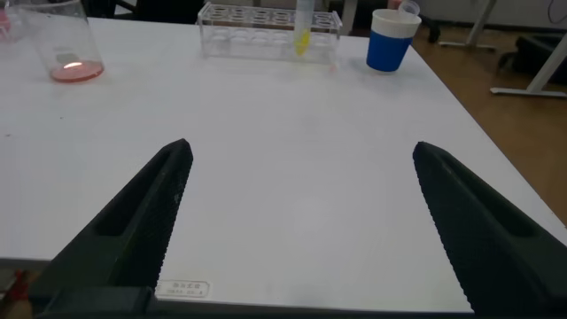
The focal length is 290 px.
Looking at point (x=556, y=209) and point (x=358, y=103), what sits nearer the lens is point (x=358, y=103).
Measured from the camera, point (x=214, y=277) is 22.7 cm away.
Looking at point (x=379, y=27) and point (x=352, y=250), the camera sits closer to point (x=352, y=250).
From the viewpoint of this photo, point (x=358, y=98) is 44.3 cm away.
